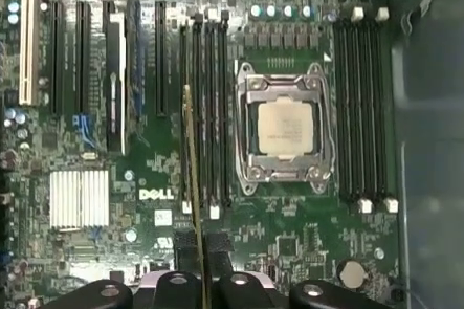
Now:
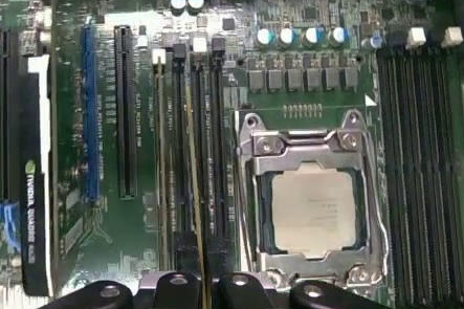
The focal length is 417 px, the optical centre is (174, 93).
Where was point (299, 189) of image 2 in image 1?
[276, 113]
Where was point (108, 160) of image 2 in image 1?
[148, 91]
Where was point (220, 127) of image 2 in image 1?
[224, 71]
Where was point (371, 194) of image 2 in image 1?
[325, 119]
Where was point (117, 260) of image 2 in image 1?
[153, 158]
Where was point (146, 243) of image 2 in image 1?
[172, 146]
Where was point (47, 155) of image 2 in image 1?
[123, 70]
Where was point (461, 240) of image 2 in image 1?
[385, 152]
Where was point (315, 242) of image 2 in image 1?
[286, 149]
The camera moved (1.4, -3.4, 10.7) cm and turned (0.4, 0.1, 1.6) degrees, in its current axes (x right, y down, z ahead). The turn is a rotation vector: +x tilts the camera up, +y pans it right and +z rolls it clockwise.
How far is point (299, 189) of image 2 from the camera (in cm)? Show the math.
Match in image 1: (276, 113)
Lens distortion: small
With the camera's turn undone = (276, 113) rotated by (-0.4, -0.1, -1.6) degrees = (276, 113)
Parallax in y = 113 - 189 = -76 px
Pixels from centre = 113 - 93 = 20 px
Depth = (focal length × move down - pixels from centre × move ahead) / parallax = (417 × (-3.4) - 20 × 10.7) / (-76) = (-1417.8 - 214) / (-76) = -1631.8 / (-76) = 21.5 cm
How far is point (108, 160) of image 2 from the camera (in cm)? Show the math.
Match in image 1: (148, 91)
Lens distortion: small
With the camera's turn undone = (148, 91) rotated by (-0.4, -0.1, -1.6) degrees = (147, 95)
Parallax in y = 95 - 160 = -65 px
Pixels from centre = 95 - 93 = 2 px
Depth = (focal length × move down - pixels from centre × move ahead) / parallax = (417 × (-3.4) - 2 × 10.7) / (-65) = (-1417.8 - 21.4) / (-65) = -1439.2 / (-65) = 22.1 cm
